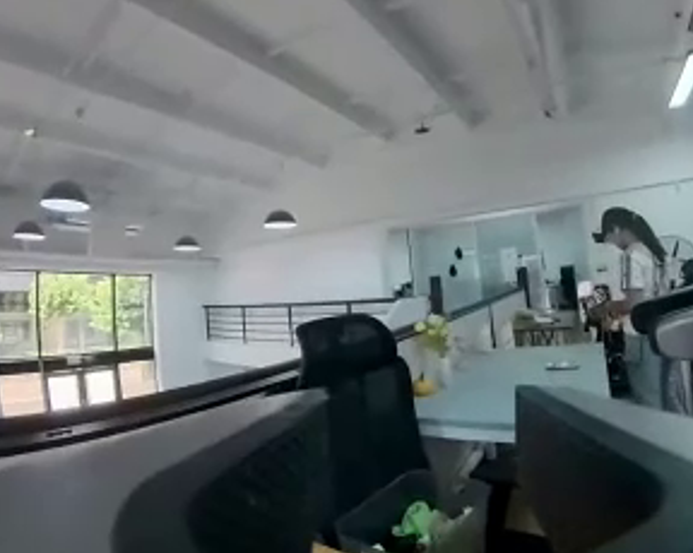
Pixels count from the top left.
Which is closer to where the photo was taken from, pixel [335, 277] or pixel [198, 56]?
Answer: pixel [198, 56]
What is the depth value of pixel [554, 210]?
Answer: 15.2 ft
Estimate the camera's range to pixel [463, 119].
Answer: 15.2 ft
